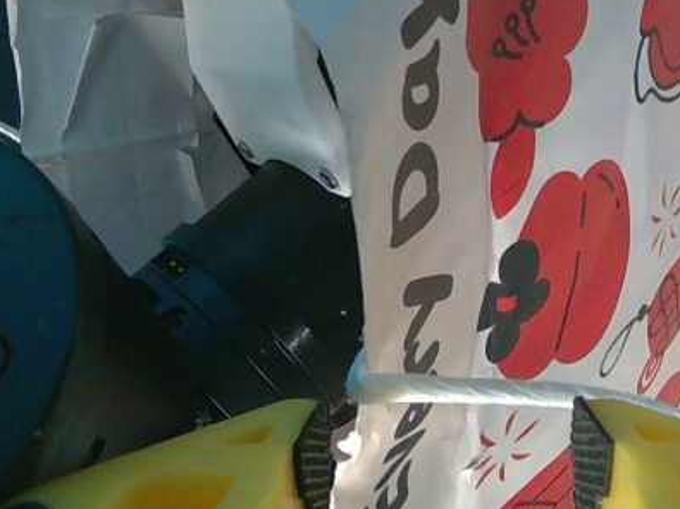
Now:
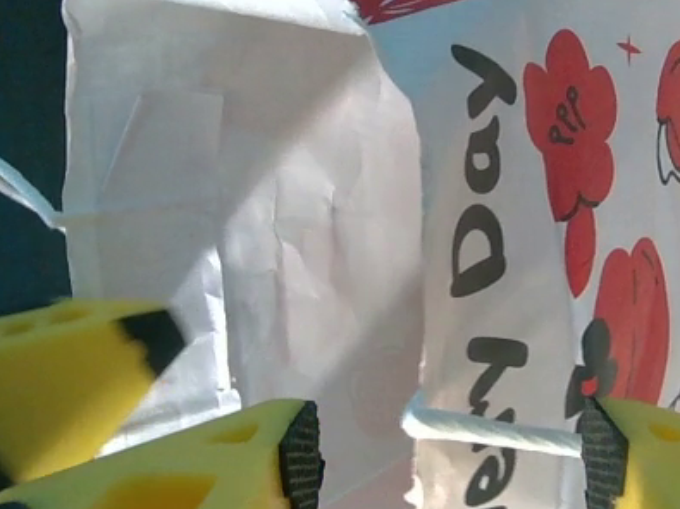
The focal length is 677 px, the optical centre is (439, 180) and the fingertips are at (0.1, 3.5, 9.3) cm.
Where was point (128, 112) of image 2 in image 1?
[83, 42]
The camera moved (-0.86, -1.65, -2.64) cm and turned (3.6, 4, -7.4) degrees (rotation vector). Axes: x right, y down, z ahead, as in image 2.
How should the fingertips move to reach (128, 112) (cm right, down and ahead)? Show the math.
Match in image 1: (83, 42)
Lens distortion: small
Without the rotation = (83, 42) rotated by (-3.6, -4, 7.4) degrees = (45, 32)
Parallax in x = 45 - 128 = -83 px
Pixels from centre = 45 - 439 = -394 px
Depth = (focal length × move right - pixels from centre × move ahead) / parallax = (677 × (-0.86) - (-394) × (-2.64)) / (-83) = (-582.22 - 1040.16) / (-83) = -1622.38 / (-83) = 19.5 cm
Right of the camera = (x - centre x) × depth / focal length = (128 - 439) × 19.5 / 677 = -9.0 cm
Down from the camera = (y - centre y) × depth / focal length = (112 - 180) × 19.5 / 677 = -2.0 cm
From the fingertips = (right, down, depth) - fingertips = (-9.0, -2.0, 19.5) - (0.1, 3.5, 9.3) = (-9.1, -5.5, 10.2) cm
Would closing now pinch that exact spot? no
